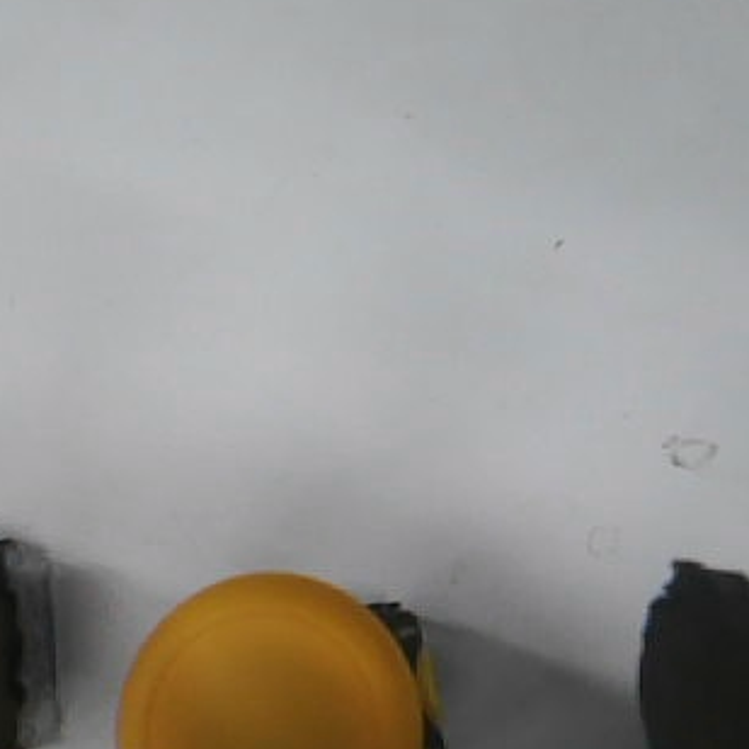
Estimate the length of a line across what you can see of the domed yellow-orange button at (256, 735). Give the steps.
Physical size ~ 3.8 cm
Edges: (119, 735), (422, 735)
Size in pixels = 422 - 119 = 303 px
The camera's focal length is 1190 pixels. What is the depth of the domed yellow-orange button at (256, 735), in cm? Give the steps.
Distance from the camera = focal length * physical size / size in pixels = 1190 * 3.8 / 303 = 14.9 cm
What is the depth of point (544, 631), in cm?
21.8
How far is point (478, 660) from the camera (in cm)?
21.8
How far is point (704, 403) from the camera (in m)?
0.225
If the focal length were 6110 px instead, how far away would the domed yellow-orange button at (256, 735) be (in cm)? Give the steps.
Distance from the camera = focal length * physical size / size in pixels = 6110 * 3.8 / 303 = 76.6 cm
